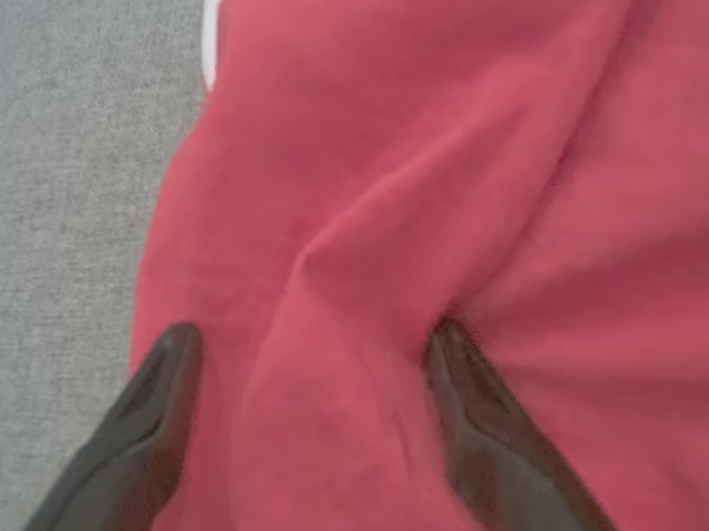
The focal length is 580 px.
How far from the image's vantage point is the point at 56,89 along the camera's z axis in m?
0.145

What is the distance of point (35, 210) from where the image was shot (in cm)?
13.4

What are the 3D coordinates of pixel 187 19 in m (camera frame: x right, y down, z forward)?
(-0.042, -0.062, 0.143)

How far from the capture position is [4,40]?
0.513ft

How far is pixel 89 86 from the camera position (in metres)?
0.143

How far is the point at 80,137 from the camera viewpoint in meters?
0.138

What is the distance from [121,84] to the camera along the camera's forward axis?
0.461 feet

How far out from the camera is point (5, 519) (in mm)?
112

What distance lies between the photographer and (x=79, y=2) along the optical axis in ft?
0.504

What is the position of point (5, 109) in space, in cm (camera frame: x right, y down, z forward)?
(-9.3, -4.2, 14.7)

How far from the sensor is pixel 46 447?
11.5 cm

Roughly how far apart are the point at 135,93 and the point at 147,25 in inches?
0.80

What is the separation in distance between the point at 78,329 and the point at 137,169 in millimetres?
39

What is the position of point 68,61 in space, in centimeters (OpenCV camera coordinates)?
(-7.5, -5.4, 14.7)
